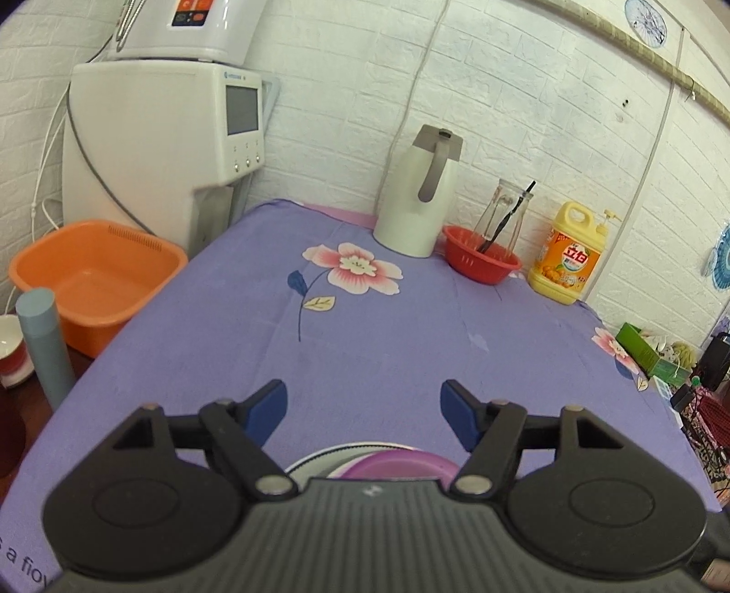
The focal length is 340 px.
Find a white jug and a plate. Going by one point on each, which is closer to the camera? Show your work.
White jug: at (418, 205), depth ≈ 61.5 cm
Plate: at (310, 461), depth ≈ 19.5 cm
Compare the depths: 19.5 < 61.5
Closer to the camera: plate
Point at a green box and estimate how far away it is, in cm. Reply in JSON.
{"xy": [643, 347], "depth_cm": 81.0}
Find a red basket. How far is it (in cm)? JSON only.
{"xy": [482, 260], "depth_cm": 63.4}
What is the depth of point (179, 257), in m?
0.54
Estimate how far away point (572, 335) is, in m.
0.61
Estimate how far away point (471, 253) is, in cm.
62.4
